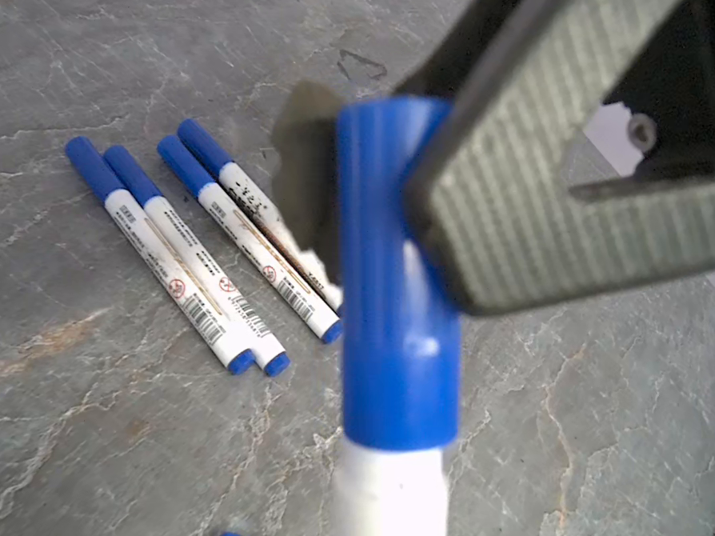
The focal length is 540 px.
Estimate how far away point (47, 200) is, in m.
0.258
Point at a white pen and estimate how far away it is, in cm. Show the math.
Position in the image: (214, 326)
Opposite edges: (67, 143), (248, 366)
Apparent size = √((248 − 67)² + (366 − 143)²) = 287 px
Actual size ≈ 13.8 cm
Depth = focal length × actual size / apparent size = 540 × 13.8 / 287 = 26.0 cm
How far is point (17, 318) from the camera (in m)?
0.227
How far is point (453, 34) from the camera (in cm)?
6.5
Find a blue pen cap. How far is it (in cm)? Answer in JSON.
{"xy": [401, 320], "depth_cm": 5.3}
